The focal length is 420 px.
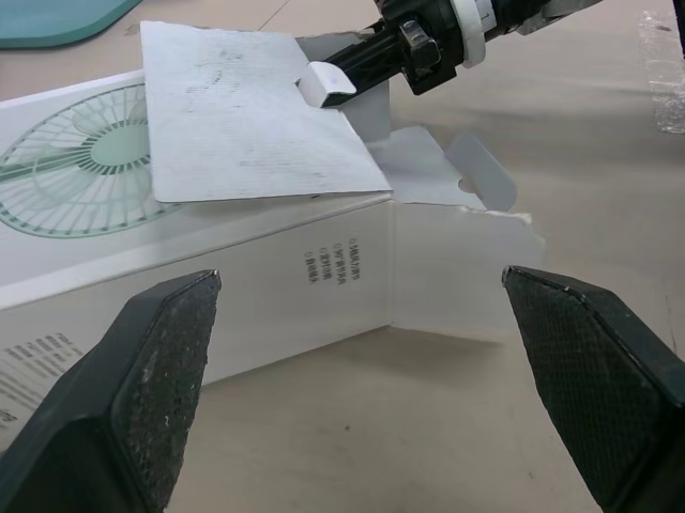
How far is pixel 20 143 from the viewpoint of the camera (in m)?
0.18

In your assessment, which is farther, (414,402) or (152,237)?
(414,402)

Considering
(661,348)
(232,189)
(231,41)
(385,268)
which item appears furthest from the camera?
(231,41)

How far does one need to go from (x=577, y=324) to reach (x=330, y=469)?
0.13 m

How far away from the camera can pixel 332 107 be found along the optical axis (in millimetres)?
197

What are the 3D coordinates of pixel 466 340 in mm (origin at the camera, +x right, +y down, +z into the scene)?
(59, 42, 203)

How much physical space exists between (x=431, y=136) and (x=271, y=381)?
0.681 ft

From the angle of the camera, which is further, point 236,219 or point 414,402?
point 414,402

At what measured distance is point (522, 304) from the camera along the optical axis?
3.76 inches

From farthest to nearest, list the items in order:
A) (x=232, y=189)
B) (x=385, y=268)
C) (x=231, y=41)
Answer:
1. (x=231, y=41)
2. (x=385, y=268)
3. (x=232, y=189)

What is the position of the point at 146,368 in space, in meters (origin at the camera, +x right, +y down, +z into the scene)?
(-0.030, 0.017, 0.062)

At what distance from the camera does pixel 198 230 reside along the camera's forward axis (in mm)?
145

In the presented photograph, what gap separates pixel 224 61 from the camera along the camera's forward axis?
209 mm

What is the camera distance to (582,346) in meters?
0.07

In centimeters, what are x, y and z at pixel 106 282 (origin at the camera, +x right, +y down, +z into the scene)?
(-7.8, 0.9, 13.7)

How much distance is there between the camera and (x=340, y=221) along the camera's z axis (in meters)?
0.15

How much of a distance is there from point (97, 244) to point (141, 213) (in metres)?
0.02

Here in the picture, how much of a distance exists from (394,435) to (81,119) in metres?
0.20

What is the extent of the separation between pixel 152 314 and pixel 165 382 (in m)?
0.01

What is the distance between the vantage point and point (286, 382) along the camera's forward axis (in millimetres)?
195

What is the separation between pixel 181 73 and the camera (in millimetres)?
193

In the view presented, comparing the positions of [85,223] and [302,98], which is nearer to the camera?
[85,223]

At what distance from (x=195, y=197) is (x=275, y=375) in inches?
3.94
